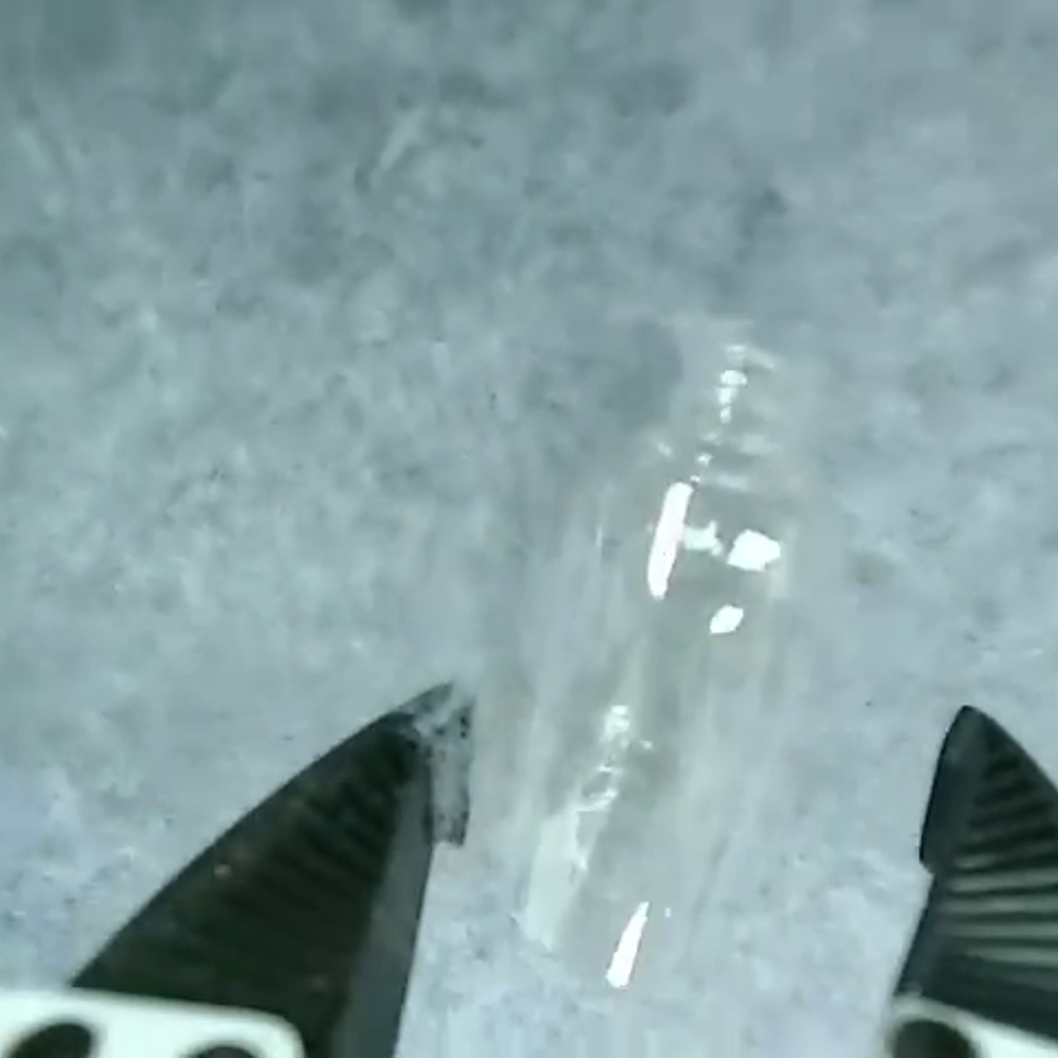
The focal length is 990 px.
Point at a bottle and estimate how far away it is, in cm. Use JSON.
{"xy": [660, 721], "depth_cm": 19.2}
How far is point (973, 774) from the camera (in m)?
0.109
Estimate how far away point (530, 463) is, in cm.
16.9
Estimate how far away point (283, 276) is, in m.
0.157
